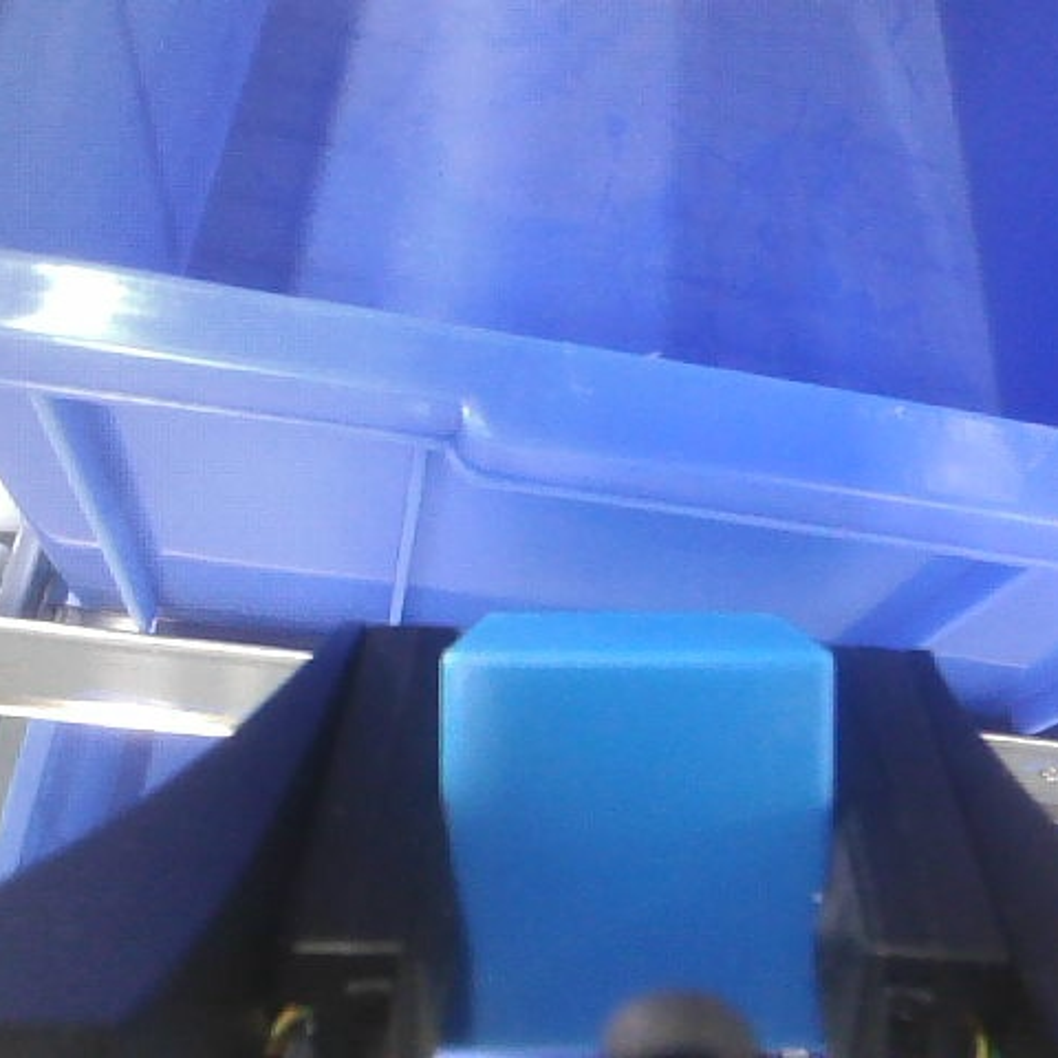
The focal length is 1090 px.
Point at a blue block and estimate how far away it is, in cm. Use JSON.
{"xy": [638, 761], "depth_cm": 9.4}
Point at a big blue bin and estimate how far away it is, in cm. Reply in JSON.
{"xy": [873, 320], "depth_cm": 44.3}
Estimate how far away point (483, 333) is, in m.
0.19
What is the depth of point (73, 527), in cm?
26.3
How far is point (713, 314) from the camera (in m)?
0.42
